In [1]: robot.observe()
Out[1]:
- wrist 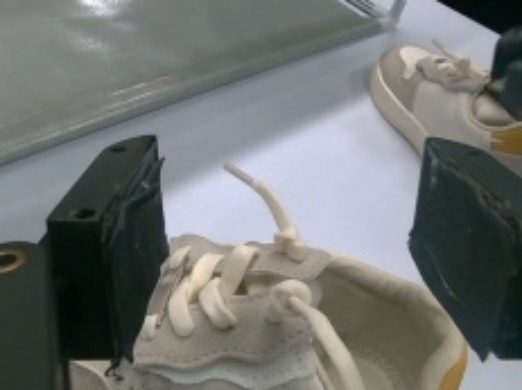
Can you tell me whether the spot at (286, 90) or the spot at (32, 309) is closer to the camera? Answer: The spot at (32, 309).
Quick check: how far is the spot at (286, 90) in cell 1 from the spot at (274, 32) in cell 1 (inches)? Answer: 3.2 inches.
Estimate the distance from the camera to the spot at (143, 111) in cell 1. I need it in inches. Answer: 11.7 inches.
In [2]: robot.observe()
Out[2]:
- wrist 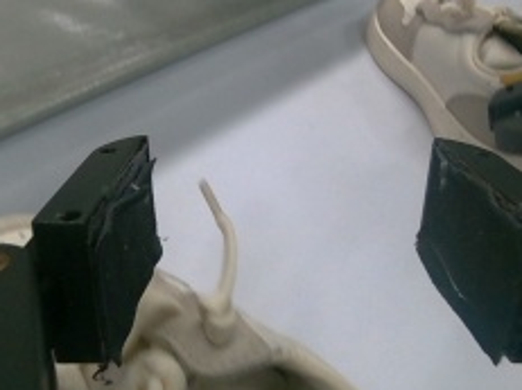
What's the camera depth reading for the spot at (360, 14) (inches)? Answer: 14.5 inches.
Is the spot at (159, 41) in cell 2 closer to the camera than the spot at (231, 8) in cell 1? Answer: Yes.
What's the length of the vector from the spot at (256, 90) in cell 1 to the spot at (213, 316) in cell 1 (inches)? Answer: 9.5 inches.
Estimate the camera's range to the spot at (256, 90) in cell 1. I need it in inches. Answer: 13.6 inches.
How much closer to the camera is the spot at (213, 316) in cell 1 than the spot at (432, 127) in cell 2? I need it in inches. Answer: 6.3 inches.
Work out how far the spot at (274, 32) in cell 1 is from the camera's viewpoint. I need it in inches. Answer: 16.0 inches.
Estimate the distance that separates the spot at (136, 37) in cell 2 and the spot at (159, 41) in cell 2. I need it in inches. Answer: 0.5 inches.
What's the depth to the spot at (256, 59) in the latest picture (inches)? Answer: 12.0 inches.
